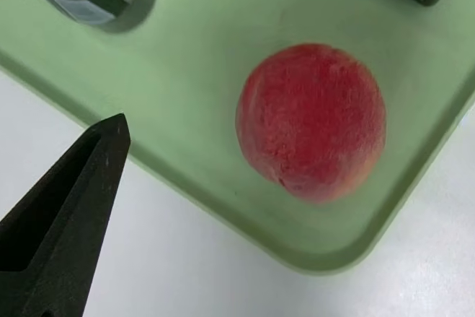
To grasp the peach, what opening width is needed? ~67 millimeters
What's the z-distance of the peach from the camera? ~191 millimeters
